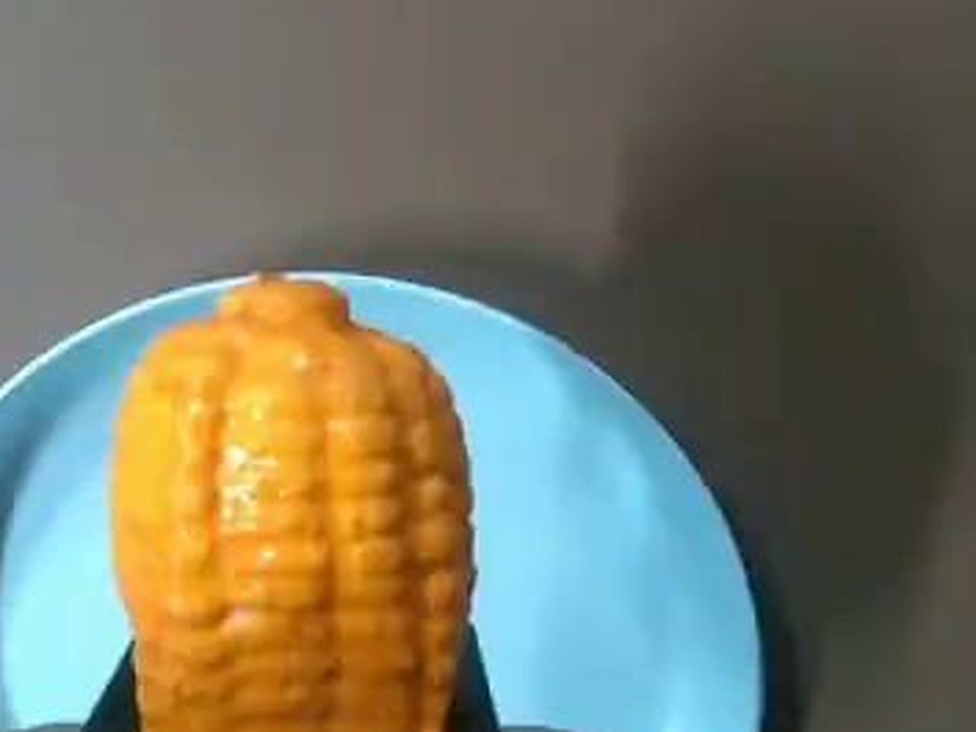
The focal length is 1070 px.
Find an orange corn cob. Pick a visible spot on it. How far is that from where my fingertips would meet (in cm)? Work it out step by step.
Where the fingertips would meet: at (312, 666), depth ≈ 15.6 cm
Orange corn cob: at (291, 495), depth ≈ 11.6 cm
Forward = object depth − fingertip depth = 11.6 − 15.6 = -4.0 cm
Right of the fingertips ≈ 0.0 cm
Down from the fingertips ≈ -3.3 cm
Straight-line distance = √(forward² + right² + down²) = √((-4.0)² + 0.0² + (-3.3)²) = 5.2 cm
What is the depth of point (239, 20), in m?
0.212
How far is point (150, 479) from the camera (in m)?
0.121
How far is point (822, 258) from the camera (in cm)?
21.9
